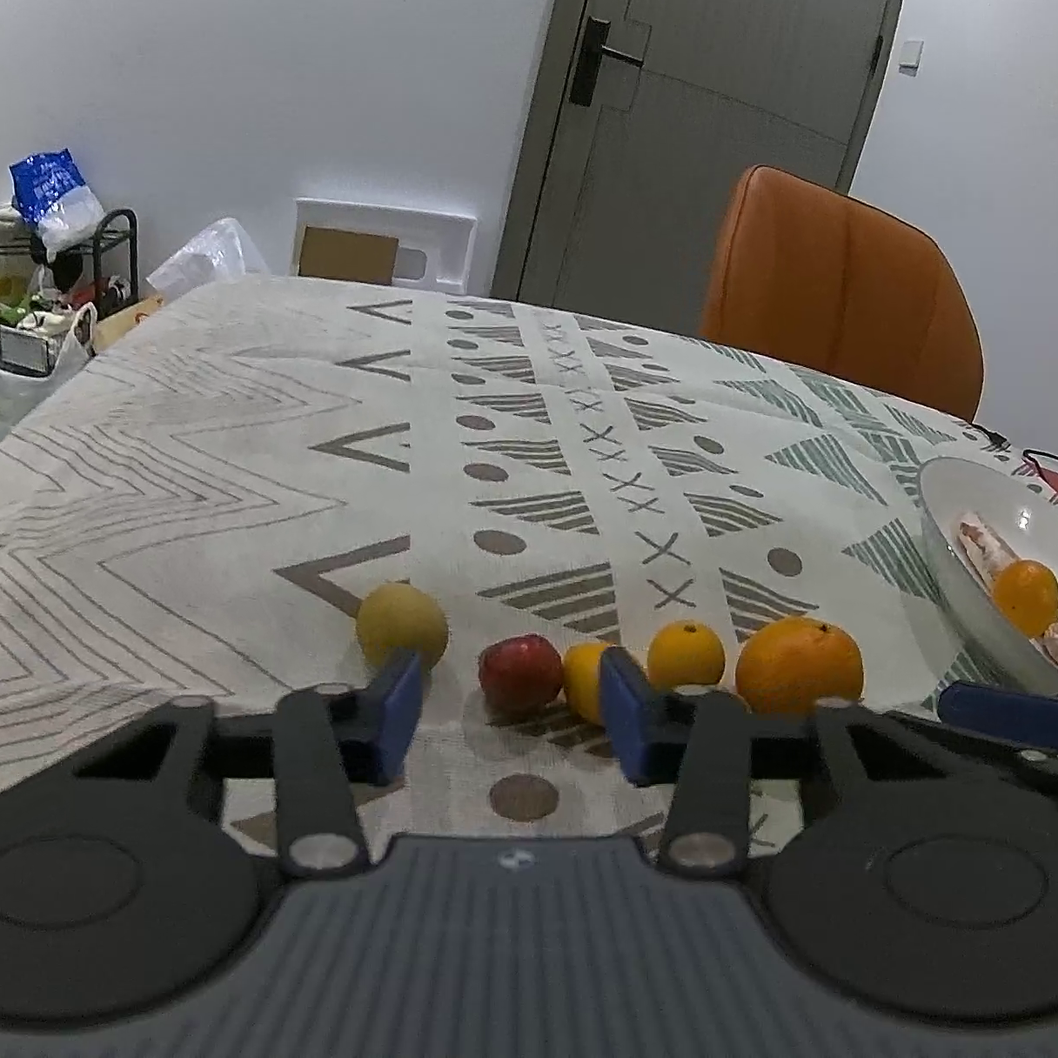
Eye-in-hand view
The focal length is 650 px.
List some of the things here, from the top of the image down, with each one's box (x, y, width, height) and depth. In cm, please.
blue and white bag: [10, 150, 94, 110], 116.7 cm
brown leather chair: [700, 166, 283, 253], 67.6 cm
white plastic bag: [37, 185, 68, 75], 122.0 cm
white plastic bag: [147, 218, 122, 84], 129.8 cm
brown cardboard box: [94, 295, 70, 59], 129.4 cm
yellow fruit: [356, 583, 93, 86], 17.4 cm
orange fruit: [735, 616, 129, 98], 17.7 cm
yellow fruit: [646, 621, 80, 69], 18.8 cm
red fruit: [479, 634, 84, 81], 17.1 cm
yellow fruit: [563, 642, 46, 84], 18.0 cm

